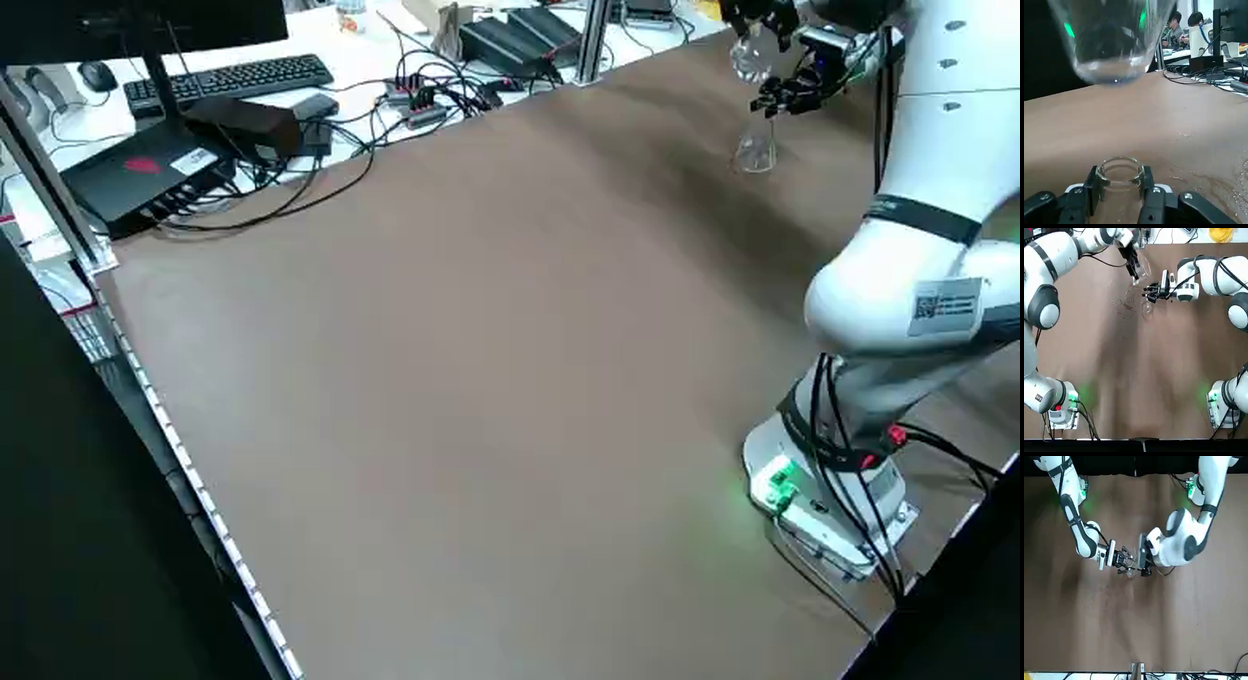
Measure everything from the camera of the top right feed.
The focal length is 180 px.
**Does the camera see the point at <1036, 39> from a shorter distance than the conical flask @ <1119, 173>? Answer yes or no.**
No

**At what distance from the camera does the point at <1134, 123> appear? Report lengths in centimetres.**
Maybe 59.6 centimetres.

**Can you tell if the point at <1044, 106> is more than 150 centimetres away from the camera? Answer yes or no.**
No

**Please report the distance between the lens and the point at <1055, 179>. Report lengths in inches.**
Close to 15.6 inches.

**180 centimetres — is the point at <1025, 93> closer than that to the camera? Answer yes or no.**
Yes

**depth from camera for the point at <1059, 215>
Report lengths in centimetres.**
That's 7.8 centimetres.

